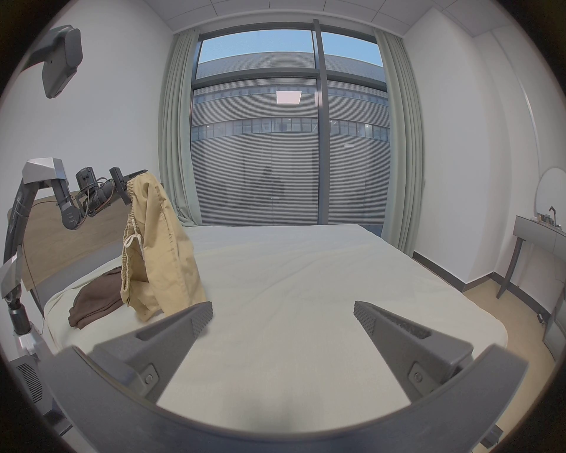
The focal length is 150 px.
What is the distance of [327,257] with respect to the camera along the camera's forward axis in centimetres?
80.6

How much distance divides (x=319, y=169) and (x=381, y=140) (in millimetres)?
754

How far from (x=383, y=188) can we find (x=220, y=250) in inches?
64.54

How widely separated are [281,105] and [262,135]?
38.7 centimetres

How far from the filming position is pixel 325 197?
1.429 m

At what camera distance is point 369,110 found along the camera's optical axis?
48.31 inches

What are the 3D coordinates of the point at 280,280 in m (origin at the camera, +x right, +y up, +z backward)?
(-0.011, -0.220, -0.620)

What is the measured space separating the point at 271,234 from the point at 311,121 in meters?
1.203

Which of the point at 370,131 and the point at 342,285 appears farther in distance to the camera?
the point at 370,131

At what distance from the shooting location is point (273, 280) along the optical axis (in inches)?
24.27

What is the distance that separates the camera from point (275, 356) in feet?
1.007

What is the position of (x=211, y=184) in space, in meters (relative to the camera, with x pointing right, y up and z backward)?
(-0.750, 0.451, -1.501)

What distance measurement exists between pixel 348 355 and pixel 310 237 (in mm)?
868

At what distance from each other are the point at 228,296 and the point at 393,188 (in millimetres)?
1629

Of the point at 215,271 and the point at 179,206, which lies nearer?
the point at 215,271

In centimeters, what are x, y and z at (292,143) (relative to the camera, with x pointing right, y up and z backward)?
(9.4, 83.7, -142.7)

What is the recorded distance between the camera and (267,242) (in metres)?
1.034

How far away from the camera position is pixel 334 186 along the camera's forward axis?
1.437 m

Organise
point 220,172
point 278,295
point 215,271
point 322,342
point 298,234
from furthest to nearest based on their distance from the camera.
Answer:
1. point 220,172
2. point 298,234
3. point 215,271
4. point 278,295
5. point 322,342

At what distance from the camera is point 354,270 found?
2.194ft

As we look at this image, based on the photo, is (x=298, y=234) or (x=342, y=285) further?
(x=298, y=234)

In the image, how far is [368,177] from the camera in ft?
4.614

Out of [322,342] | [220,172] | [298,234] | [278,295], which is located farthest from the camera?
[220,172]
